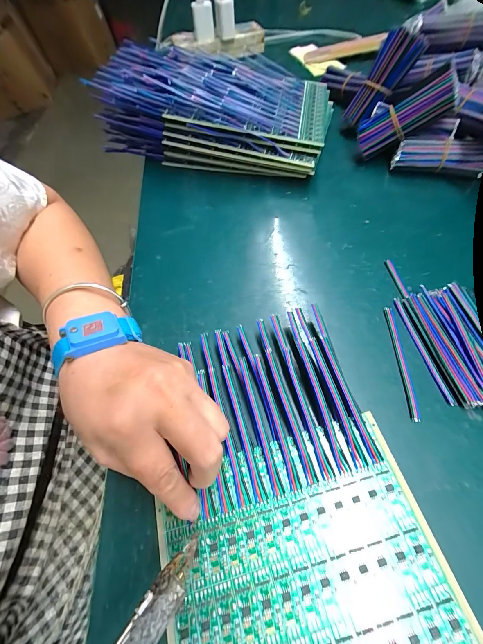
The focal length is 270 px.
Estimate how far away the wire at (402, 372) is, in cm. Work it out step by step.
Opposite edges: (387, 307), (417, 421)
Real size: about 9.8 cm
Size in pixels = sqrt((417 - 387)^2 + (421 - 307)^2) = 118 px
Distance = focal length * real size / size in pixels = 270 * 9.8 / 118 = 22.4 cm
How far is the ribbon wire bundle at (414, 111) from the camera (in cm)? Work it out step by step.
Opposite edges: (358, 151), (458, 81)
Real size: about 15.3 cm
Size in pixels = sqrt((458 - 358)^2 + (151 - 81)^2) = 122 px
Distance = focal length * real size / size in pixels = 270 * 15.3 / 122 = 33.9 cm
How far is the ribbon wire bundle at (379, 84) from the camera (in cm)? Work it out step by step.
Opposite edges: (414, 34), (343, 129)
Real size: about 16.4 cm
Size in pixels = sqrt((414 - 343)^2 + (129 - 34)^2) = 119 px
Distance = focal length * real size / size in pixels = 270 * 16.4 / 119 = 37.2 cm
